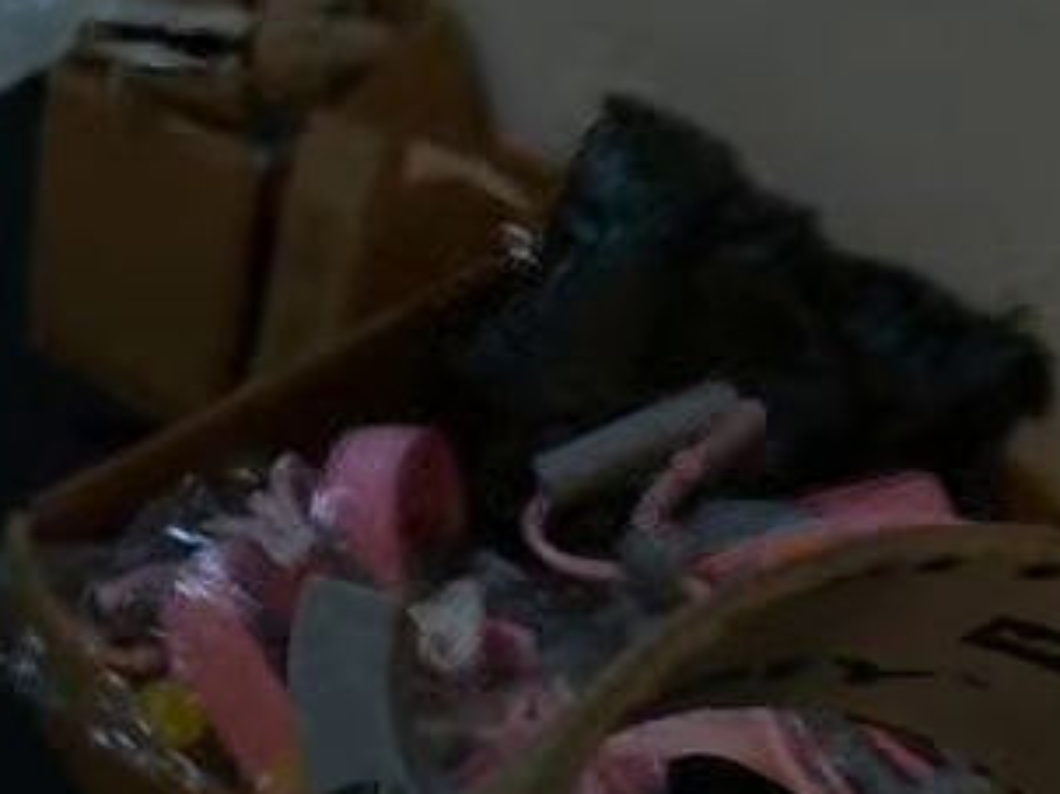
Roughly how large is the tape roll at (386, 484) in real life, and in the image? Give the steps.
Actual size ≈ 7.7 cm
Edges: (342, 437), (444, 547)
Size in the image = sqrt((444 - 342)^2 + (547 - 437)^2) = 150 px
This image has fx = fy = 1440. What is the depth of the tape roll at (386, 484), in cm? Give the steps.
Depth = focal length * actual size / size in the image = 1440 * 7.7 / 150 = 73.9 cm
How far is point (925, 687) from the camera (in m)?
0.104
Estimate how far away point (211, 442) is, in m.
0.774
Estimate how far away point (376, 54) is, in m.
1.092
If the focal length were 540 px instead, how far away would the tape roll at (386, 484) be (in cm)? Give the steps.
Depth = focal length * actual size / size in the image = 540 * 7.7 / 150 = 27.7 cm
